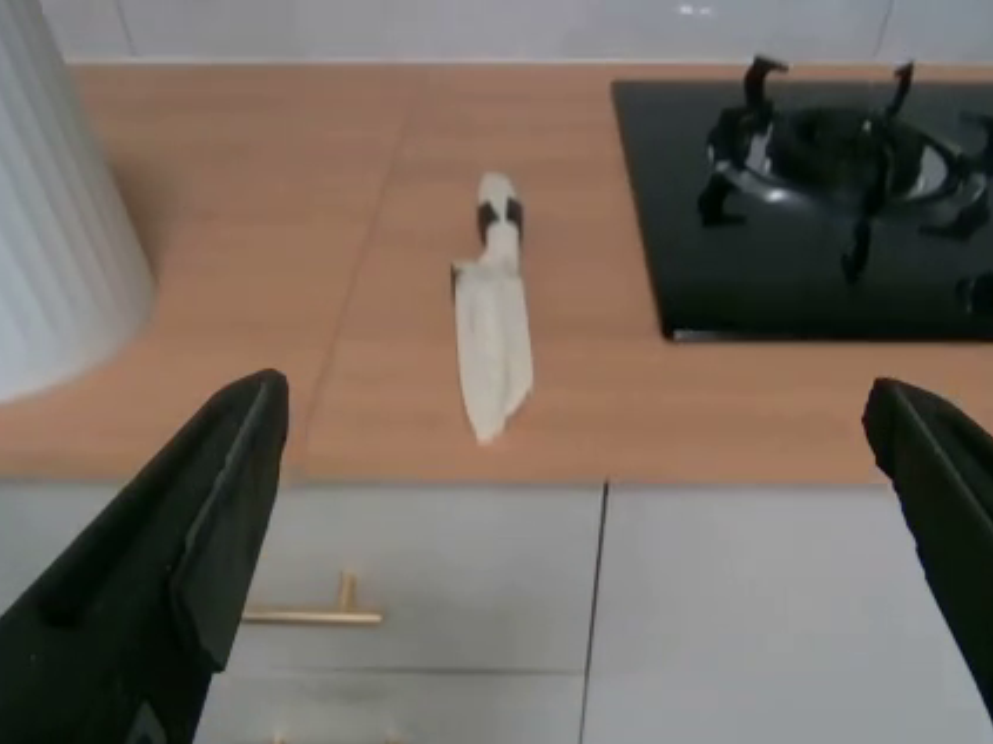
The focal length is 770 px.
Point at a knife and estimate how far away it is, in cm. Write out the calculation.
Pixel: (491, 341)
Edge pixels: (453, 309), (523, 305)
Apparent size = sqrt((523 - 453)**2 + (309 - 305)**2) = 70 px
Physical size ~ 4.2 cm
Distance = focal length * physical size / apparent size = 770 * 4.2 / 70 = 46.2 cm
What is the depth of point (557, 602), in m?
0.492
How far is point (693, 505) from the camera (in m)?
0.411
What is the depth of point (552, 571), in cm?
46.2
